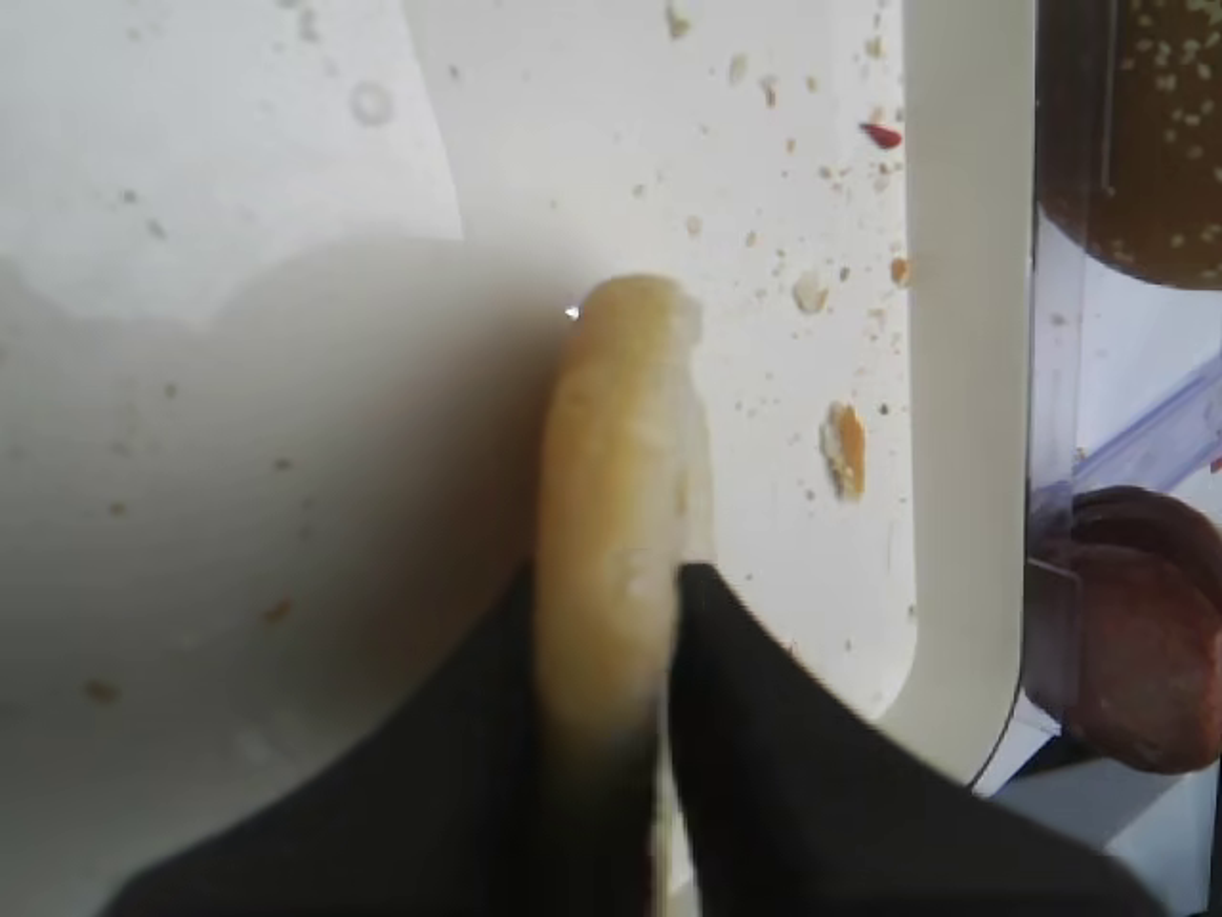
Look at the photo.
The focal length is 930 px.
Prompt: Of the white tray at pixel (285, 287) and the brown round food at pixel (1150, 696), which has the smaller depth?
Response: The white tray.

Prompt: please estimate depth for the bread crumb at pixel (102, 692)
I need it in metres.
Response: 0.122 m.

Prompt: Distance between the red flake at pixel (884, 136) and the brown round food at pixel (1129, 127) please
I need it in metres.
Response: 0.046 m.

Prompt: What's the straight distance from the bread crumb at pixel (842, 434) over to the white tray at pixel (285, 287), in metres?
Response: 0.126 m.

